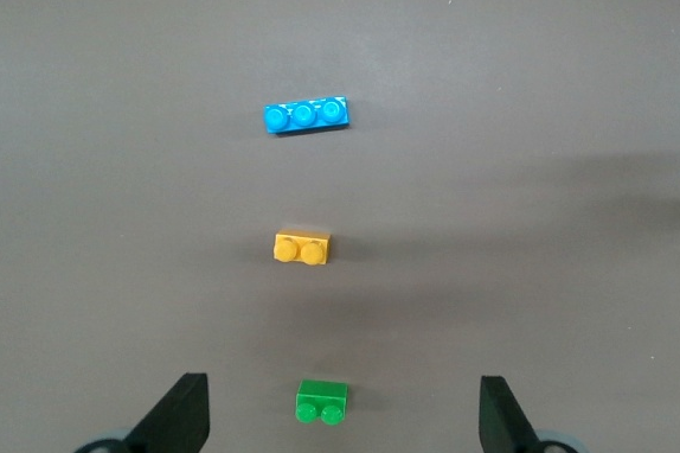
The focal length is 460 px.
What distance separates the green brick at pixel [321, 403] from the camera?
Answer: I'd say 57.7 centimetres.
What distance separates the yellow block from the camera?
Answer: I'd say 54.0 centimetres.
What distance separates the blue brick at pixel [306, 115] from the camera?
Answer: I'd say 51.5 centimetres.
Is the green brick at pixel [321, 403] more than 9 centimetres wide, edge to edge? Yes or no?
Answer: no
